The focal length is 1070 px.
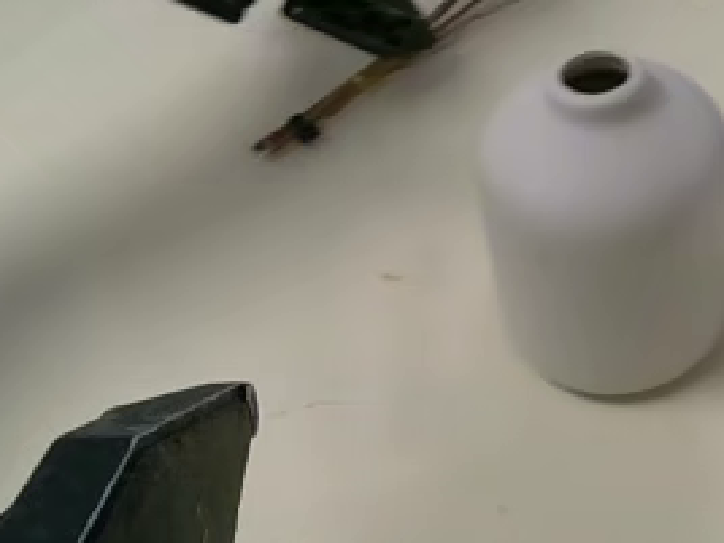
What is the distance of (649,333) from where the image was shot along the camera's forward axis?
30.2cm

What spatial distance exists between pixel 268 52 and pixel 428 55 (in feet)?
0.237

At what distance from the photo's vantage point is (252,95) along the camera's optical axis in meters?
0.463

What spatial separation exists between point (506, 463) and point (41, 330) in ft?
0.583

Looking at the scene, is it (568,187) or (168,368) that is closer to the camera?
(568,187)

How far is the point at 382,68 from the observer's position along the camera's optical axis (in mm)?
458

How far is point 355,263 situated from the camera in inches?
15.28

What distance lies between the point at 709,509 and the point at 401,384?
10.5 centimetres

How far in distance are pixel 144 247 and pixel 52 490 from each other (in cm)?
34.8

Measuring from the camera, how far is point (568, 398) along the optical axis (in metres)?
0.331

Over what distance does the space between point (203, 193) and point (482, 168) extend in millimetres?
159

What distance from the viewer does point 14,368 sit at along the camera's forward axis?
15.19 inches

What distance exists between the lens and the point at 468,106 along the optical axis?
1.425ft

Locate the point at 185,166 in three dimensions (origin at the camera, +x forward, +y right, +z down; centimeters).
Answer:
(44.1, -7.0, -4.2)

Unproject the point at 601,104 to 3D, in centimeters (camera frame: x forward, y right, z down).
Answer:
(27.2, 6.1, -4.3)

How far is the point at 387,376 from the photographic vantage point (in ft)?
1.152

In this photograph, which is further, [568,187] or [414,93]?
[414,93]

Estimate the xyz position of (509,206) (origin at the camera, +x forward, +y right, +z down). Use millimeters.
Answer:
(291, 40, -18)

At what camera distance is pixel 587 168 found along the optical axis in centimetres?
27.4

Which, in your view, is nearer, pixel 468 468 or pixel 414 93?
pixel 468 468

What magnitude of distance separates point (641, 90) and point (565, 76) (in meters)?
0.023
